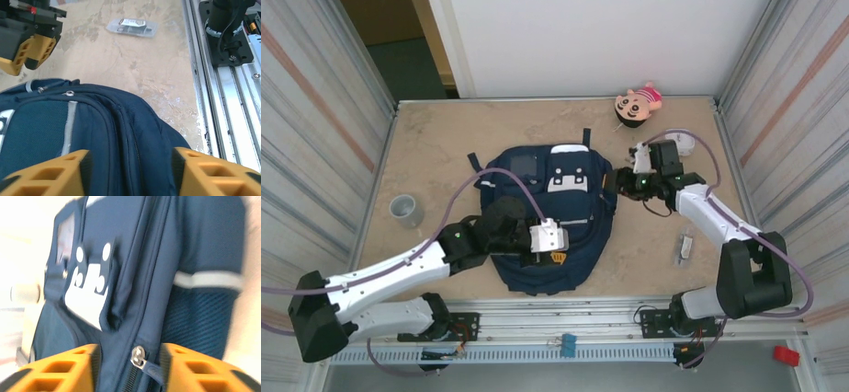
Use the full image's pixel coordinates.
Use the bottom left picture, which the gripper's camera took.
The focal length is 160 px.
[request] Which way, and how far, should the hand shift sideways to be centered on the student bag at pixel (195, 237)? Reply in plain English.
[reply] Best guess: 5.5 centimeters to the right.
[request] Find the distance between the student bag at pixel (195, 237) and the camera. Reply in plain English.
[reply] About 13.7 centimeters from the camera.
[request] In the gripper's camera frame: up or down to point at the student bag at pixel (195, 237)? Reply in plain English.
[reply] Up in the wrist-cam view.
